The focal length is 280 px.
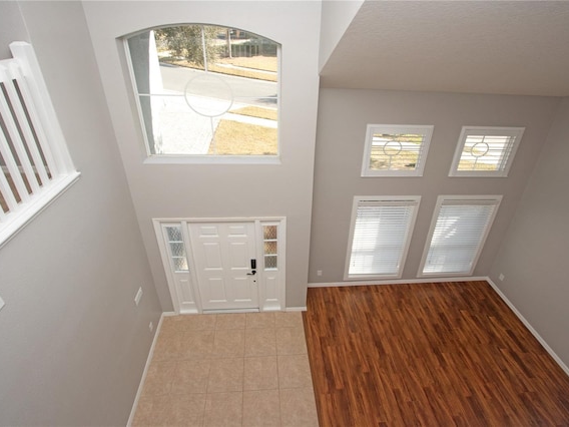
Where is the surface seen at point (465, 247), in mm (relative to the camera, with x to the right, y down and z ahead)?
(3513, 651, 5351)

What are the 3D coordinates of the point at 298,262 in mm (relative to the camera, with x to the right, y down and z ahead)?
(226, 795, 4582)

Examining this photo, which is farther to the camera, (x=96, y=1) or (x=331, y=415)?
(x=331, y=415)

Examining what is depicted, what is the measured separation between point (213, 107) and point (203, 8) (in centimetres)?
102

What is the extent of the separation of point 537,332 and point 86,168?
6867mm

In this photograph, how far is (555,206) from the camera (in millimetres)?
4273

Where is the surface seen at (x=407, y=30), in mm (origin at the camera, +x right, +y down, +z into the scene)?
(859, -1276, 1936)

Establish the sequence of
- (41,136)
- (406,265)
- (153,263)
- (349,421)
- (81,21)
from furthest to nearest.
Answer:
1. (406,265)
2. (153,263)
3. (349,421)
4. (81,21)
5. (41,136)

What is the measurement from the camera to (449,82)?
3407mm

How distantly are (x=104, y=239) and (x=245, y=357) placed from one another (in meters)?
2.61

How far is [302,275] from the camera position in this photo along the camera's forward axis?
4.71 meters

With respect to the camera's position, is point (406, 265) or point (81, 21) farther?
point (406, 265)

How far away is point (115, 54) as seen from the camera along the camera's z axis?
3.12 m

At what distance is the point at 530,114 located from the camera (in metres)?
4.21

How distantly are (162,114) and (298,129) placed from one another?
5.70 feet

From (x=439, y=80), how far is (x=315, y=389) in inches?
170

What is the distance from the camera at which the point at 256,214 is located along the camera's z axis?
4106 millimetres

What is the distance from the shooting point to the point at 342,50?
2.44m

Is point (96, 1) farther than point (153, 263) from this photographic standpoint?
No

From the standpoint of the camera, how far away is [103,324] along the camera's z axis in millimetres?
3026

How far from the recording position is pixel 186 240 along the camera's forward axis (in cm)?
427

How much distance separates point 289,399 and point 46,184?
3651mm

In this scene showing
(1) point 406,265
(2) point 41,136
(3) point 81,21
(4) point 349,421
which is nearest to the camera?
(2) point 41,136
